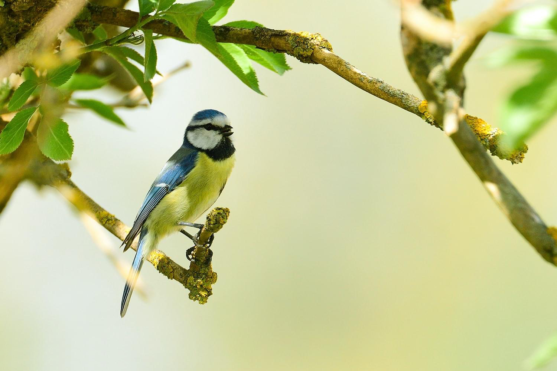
### Compare the depth of the point at (158, 199) and the point at (443, 42); which is closer to the camera?
the point at (443, 42)

### Compare the depth of the blue tit seen at (183, 188) and the point at (8, 3); which is closer to the camera?
the point at (8, 3)

### Please report the distance between the lens and the point at (202, 135). (in metres)
0.457 m

